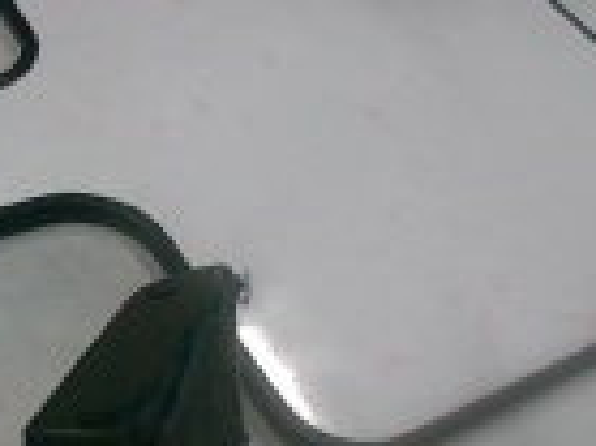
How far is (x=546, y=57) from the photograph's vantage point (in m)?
0.27

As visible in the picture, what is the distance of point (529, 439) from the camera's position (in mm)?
179

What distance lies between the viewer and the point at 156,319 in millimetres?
91

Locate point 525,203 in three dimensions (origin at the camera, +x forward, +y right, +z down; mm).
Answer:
(224, 56, -5)

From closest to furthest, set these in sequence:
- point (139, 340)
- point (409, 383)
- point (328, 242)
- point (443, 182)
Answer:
1. point (139, 340)
2. point (409, 383)
3. point (328, 242)
4. point (443, 182)

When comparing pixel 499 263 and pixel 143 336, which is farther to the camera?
pixel 499 263

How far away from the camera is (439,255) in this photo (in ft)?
0.68

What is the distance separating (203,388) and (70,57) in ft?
0.53

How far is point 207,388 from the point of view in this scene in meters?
0.09

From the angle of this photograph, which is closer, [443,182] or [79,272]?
[79,272]

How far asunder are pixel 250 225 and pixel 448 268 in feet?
0.14

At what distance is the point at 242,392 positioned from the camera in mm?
177

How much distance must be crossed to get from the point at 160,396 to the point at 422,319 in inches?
4.79

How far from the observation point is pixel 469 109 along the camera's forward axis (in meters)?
0.25

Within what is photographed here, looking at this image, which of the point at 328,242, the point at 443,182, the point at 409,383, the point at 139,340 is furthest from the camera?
the point at 443,182

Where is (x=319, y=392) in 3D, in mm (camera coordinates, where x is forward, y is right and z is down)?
(176, 4, 32)

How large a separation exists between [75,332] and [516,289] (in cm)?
9.3

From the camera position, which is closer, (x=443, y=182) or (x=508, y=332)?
(x=508, y=332)

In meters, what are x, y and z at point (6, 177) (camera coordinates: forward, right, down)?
(0.202, -0.059, -0.009)

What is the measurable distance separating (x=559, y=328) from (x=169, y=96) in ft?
0.35

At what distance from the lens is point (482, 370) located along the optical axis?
185 mm

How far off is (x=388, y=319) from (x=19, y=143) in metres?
0.09

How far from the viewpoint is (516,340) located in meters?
0.19
